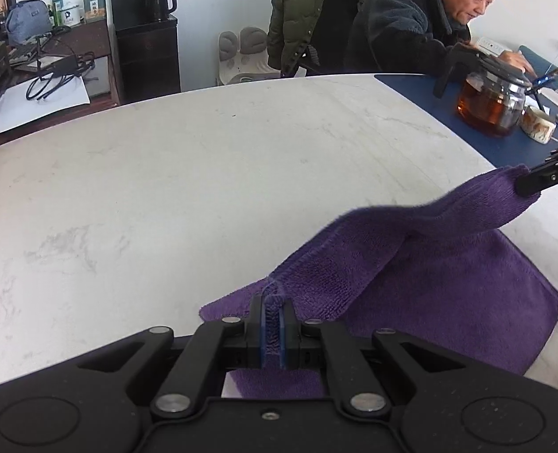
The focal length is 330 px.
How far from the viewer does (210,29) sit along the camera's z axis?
163.5cm

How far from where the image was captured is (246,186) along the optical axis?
34.4 cm

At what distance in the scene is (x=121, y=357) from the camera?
0.08 metres

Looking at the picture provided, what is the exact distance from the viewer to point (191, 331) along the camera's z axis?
0.753 feet

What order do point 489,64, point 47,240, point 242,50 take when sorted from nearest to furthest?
point 47,240
point 489,64
point 242,50

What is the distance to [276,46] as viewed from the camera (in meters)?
1.28

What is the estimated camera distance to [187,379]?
6.8cm

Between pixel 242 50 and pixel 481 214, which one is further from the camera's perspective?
pixel 242 50

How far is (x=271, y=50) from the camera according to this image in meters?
1.33

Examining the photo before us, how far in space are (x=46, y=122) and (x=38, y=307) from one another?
1.342 ft

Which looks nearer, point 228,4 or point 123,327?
point 123,327

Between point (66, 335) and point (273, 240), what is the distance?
0.20 metres

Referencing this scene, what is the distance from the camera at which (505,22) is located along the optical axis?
79.18 inches

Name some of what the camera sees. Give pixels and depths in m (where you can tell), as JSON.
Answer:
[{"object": "white marble table", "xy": [175, 190], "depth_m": 0.332}, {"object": "purple towel", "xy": [432, 288], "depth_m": 0.261}, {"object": "glass teapot", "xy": [492, 104]}, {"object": "blue mat", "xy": [507, 146], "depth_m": 0.487}]

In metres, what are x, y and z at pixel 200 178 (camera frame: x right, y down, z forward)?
(-0.085, -0.052, 0.347)

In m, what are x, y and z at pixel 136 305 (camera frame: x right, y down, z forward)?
(-0.112, 0.063, 0.238)

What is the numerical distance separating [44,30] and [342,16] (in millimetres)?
1377

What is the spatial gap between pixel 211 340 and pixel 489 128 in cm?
61.4
